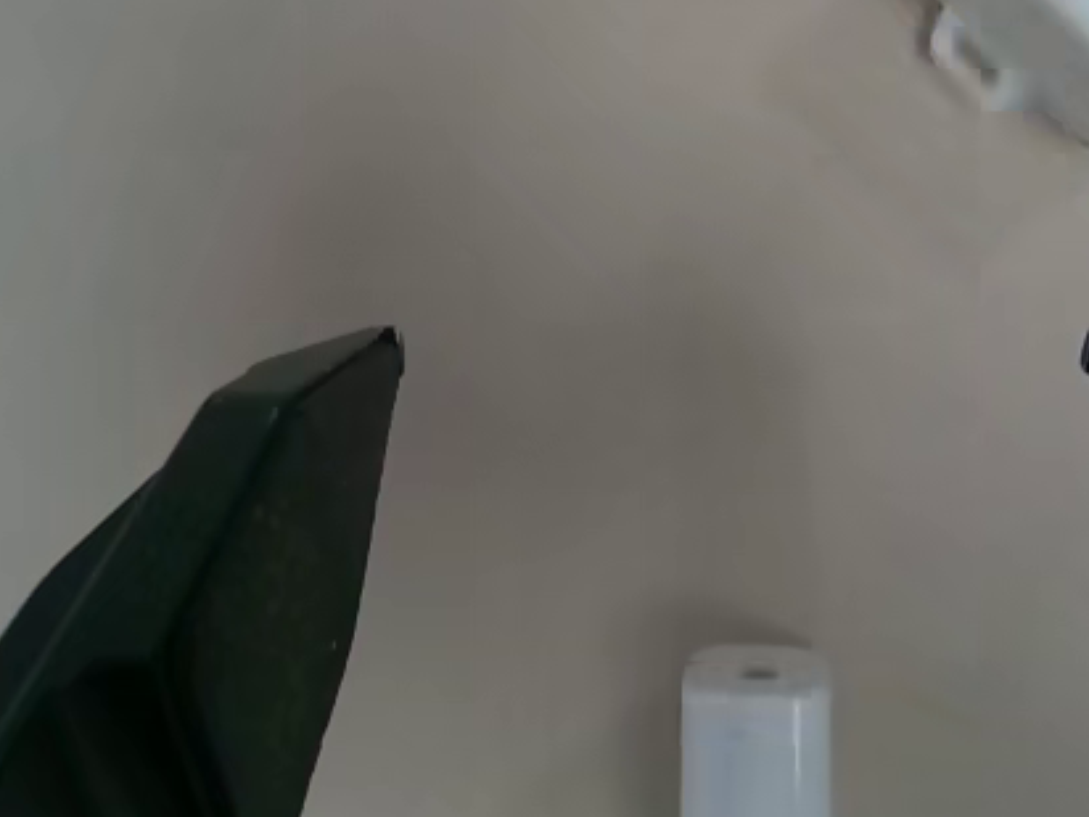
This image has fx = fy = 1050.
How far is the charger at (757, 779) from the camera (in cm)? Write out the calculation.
Physical span ≈ 2.4 cm
Edges: (680, 779), (831, 779)
Span in the image = 831 − 680 = 151 px
Depth = focal length × physical span / span in the image = 1050 × 2.4 / 151 = 16.7 cm
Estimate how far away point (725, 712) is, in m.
0.164
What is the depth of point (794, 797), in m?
0.162
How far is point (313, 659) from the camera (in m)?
0.077
